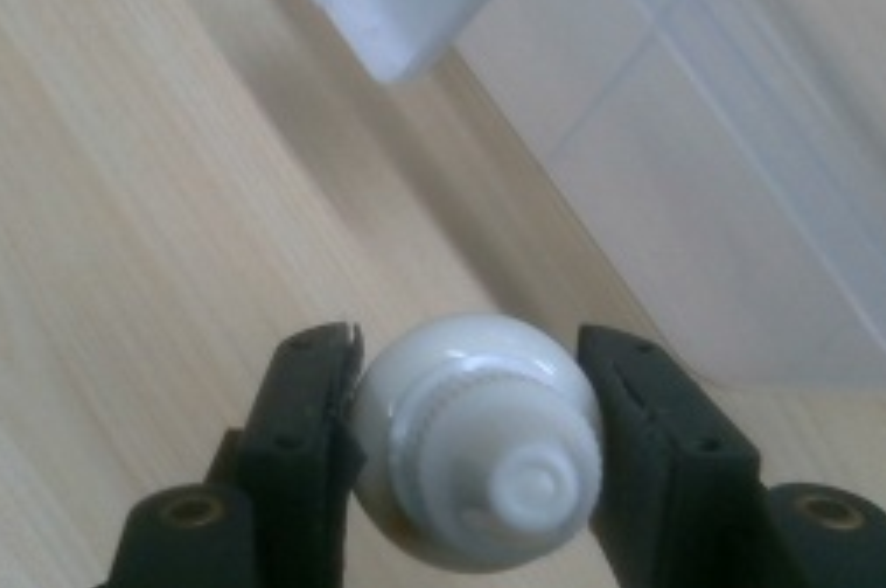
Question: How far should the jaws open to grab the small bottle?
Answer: approx. 0.026 metres

